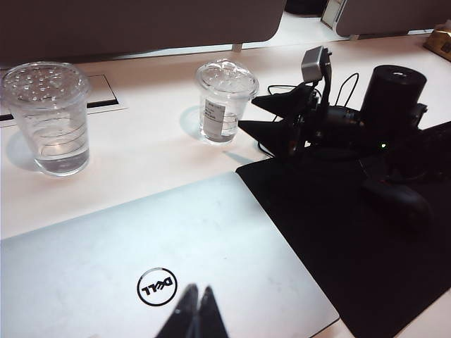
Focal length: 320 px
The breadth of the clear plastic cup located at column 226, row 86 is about three inches.
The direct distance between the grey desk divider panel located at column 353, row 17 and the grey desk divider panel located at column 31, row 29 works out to thirty-one inches.
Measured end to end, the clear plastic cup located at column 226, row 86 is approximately five inches.
